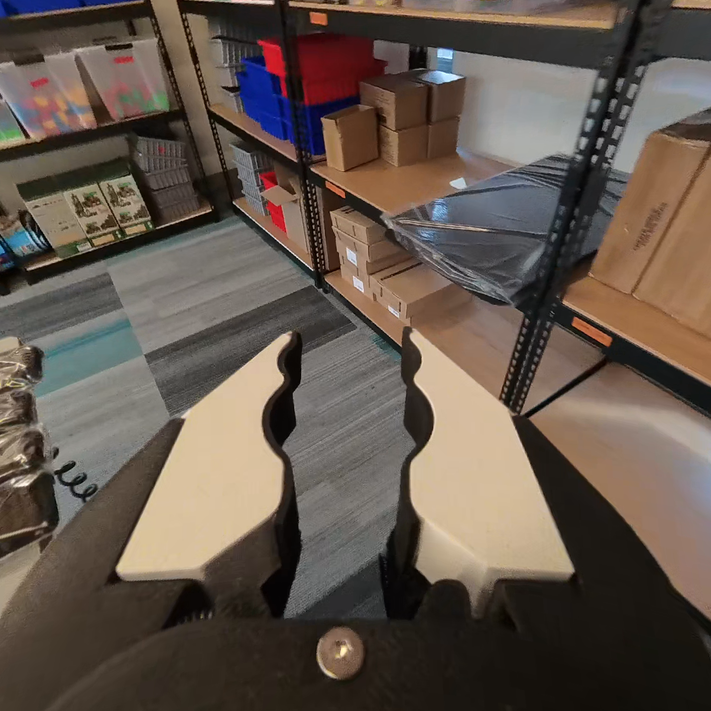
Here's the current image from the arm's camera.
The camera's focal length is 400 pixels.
Q: Depth ordering question: point (578, 429) in front of the shelf seen at (415, 179) relative to the camera? Reply YES or NO.
A: YES.
Q: Depth ordering question: point (48, 278) in front of point (325, 529) relative to the camera? Reply YES or NO.
A: NO.
Q: Depth ordering question: point (469, 196) in front of point (510, 649) relative to the camera? Reply YES or NO.
A: NO.
Q: Depth ordering question: point (675, 383) in front of point (604, 436) relative to the camera? Reply YES or NO.
A: YES.
